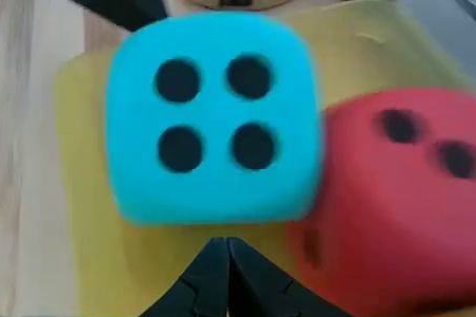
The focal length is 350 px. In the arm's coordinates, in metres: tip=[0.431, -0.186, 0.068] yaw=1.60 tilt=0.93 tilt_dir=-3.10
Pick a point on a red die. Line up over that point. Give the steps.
Red die: pixel (419, 222)
Spot straight below the gripper: (218, 308)
Offset right in the picture ≈ 0.058 m
Offset up in the picture ≈ 0.005 m
Picture right, in the arm's axes = (cos(yaw), sin(yaw)) = (cos(1.60), sin(1.60)) = (-0.029, 1.000)
Picture up, in the arm's axes = (-sin(yaw), cos(yaw)) = (-1.000, -0.029)
Move = offset right · picture right + offset up · picture up = 0.058 · (-0.029, 1.000) + 0.005 · (-1.000, -0.029) = (-0.007, 0.058) m
Target = tip + move = (0.431, -0.186) + (-0.007, 0.058) = (0.424, -0.128) m
Length of the move = √((-0.007)² + 0.058²) = 0.058 m
Lined up before moving (within 0.02 m)? 0.058 ≥ 0.02, so no
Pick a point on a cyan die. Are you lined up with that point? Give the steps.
Cyan die: pixel (215, 146)
Spot straight below the gripper: (218, 308)
Offset right in the picture ≈ -0.003 m
Offset up in the picture ≈ 0.035 m
Picture right, in the arm's axes = (cos(yaw), sin(yaw)) = (cos(1.60), sin(1.60)) = (-0.029, 1.000)
Picture up, in the arm's axes = (-sin(yaw), cos(yaw)) = (-1.000, -0.029)
Move = offset right · picture right + offset up · picture up = -0.003 · (-0.029, 1.000) + 0.035 · (-1.000, -0.029) = (-0.035, -0.004) m
Target = tip + move = (0.431, -0.186) + (-0.035, -0.004) = (0.396, -0.190) m
Length of the move = √((-0.035)² + (-0.004)²) = 0.035 m
Lined up (within 0.02 m)? 0.035 ≥ 0.02, so no
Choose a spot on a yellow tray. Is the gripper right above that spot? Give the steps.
Yellow tray: pixel (374, 53)
Spot straight below the gripper: (218, 308)
Offset right in the picture ≈ 0.127 m
Offset up in the picture ≈ 0.187 m
Picture right, in the arm's axes = (cos(yaw), sin(yaw)) = (cos(1.60), sin(1.60)) = (-0.029, 1.000)
Picture up, in the arm's axes = (-sin(yaw), cos(yaw)) = (-1.000, -0.029)
Move = offset right · picture right + offset up · picture up = 0.127 · (-0.029, 1.000) + 0.187 · (-1.000, -0.029) = (-0.191, 0.122) m
Target = tip + move = (0.431, -0.186) + (-0.191, 0.122) = (0.240, -0.064) m
Length of the move = √((-0.191)² + 0.122²) = 0.227 m
Lined up (within 0.02 m)? 0.227 ≥ 0.02, so no
